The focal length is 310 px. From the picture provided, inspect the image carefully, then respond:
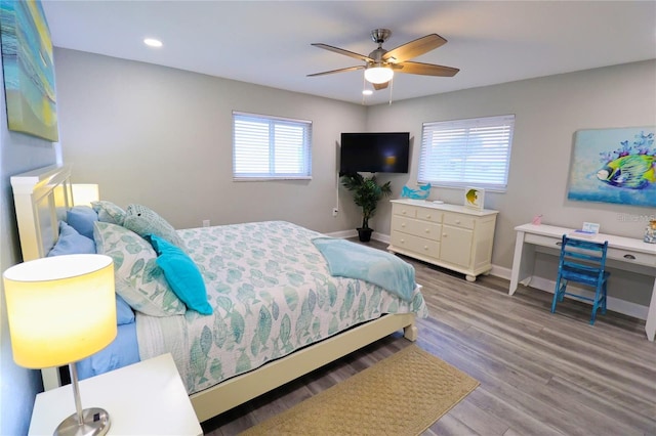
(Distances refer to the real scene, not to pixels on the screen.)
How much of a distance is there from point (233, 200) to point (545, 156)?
3.89 m

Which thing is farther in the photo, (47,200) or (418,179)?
(418,179)

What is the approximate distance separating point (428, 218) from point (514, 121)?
1.55m

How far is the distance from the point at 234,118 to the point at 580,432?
4.39 metres

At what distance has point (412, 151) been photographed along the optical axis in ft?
16.1

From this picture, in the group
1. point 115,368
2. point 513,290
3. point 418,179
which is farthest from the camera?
point 418,179

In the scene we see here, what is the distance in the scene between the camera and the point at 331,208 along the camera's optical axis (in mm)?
5410

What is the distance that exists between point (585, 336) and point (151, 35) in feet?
14.9

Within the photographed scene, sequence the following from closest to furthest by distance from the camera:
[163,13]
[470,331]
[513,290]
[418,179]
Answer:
1. [163,13]
2. [470,331]
3. [513,290]
4. [418,179]

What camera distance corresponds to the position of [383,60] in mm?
2385

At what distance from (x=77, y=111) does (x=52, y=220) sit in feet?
7.17

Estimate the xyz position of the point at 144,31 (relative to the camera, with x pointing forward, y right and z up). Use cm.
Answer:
(253, -151, 154)

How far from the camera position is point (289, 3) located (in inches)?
80.5

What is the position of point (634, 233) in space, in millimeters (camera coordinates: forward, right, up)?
(3010, 3002, -155)

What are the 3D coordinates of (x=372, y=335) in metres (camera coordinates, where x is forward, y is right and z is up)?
(2.26, 0.33, -0.86)

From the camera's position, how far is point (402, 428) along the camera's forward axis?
66.4 inches

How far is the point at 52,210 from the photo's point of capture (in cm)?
156

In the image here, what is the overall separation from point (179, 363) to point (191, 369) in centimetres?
7

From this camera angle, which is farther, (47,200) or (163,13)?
(163,13)

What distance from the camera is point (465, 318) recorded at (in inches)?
114

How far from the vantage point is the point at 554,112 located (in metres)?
3.42

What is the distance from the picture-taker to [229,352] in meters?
1.58

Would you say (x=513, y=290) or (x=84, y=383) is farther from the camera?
(x=513, y=290)
